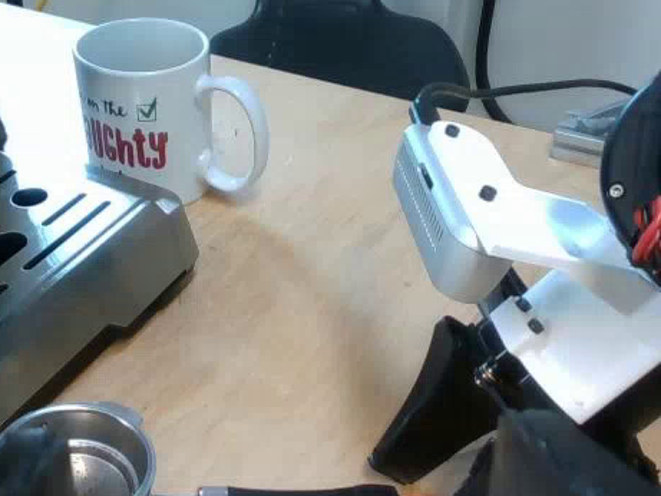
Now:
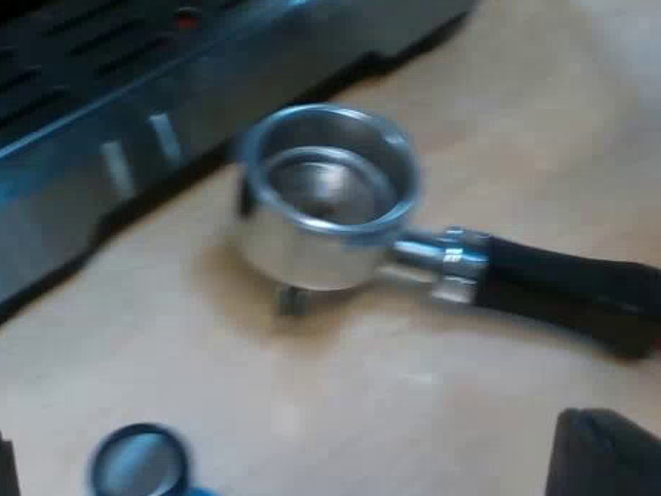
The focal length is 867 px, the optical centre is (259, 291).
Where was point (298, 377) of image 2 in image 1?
out of view
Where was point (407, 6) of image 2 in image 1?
[131, 280]
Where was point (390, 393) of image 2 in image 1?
out of view
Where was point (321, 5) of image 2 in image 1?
[47, 303]
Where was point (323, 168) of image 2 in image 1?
[70, 461]
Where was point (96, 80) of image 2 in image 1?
out of view
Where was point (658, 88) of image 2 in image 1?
[363, 299]
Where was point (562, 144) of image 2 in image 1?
[293, 368]
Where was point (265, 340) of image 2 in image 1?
out of view
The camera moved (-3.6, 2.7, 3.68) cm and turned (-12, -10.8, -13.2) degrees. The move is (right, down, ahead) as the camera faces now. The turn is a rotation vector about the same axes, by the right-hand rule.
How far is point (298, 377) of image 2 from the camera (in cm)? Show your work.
Match in image 1: out of view, so can't triangulate
Depth ≈ 30.8 cm
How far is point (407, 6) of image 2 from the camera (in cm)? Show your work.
Match in image 1: (131, 280)
Lens distortion: small
Without the rotation = (131, 280) rotated by (12, 10.8, 13.2) degrees = (321, 86)
Shift in x = 321 - 407 = -86 px
Pixels from centre = 321 - 259 = 62 px
Depth = (focal length * move right - pixels from centre * move ahead) / shift = (867 * (-3.6) - 62 * 3.68) / (-86) = (-3121.2 - 228.16) / (-86) = -3349.36 / (-86) = 38.9 cm
